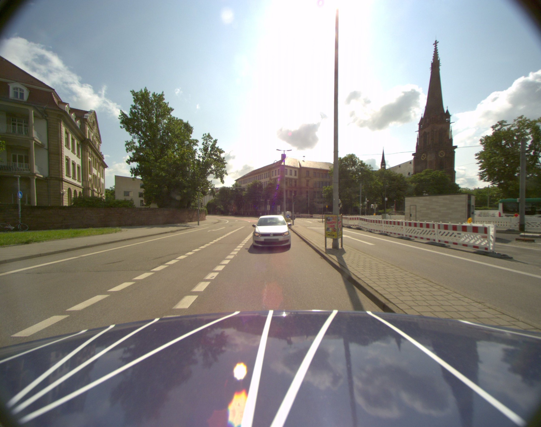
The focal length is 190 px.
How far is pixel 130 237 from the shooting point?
13298mm

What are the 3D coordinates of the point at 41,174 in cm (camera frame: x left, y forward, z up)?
(2953, 2436, 528)

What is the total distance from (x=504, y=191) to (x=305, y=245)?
173ft

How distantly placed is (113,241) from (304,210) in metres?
59.6

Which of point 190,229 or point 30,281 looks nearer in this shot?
point 30,281

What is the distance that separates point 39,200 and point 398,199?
77.2 m

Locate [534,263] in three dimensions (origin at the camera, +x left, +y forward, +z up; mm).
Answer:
(-8680, 6284, -1578)

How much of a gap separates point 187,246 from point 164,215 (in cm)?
1967

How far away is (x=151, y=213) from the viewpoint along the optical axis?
24978 millimetres

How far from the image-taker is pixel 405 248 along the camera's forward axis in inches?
347

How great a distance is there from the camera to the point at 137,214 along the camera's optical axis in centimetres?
2337

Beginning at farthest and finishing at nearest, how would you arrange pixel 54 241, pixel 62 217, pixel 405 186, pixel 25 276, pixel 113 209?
pixel 405 186
pixel 113 209
pixel 62 217
pixel 54 241
pixel 25 276

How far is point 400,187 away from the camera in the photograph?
61.5 meters

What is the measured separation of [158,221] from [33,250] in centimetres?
1774

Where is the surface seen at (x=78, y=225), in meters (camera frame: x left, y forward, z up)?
(19.26, 18.94, -0.95)

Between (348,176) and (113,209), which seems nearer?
(113,209)

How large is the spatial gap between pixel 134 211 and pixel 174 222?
19.7 ft

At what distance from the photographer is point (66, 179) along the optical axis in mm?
27715

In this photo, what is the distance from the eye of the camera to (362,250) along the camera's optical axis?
26.2 ft

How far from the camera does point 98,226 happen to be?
2021 centimetres

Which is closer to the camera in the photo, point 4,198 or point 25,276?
point 25,276

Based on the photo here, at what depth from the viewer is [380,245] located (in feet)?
30.9

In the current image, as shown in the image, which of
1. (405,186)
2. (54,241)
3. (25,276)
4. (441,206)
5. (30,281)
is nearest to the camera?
(30,281)
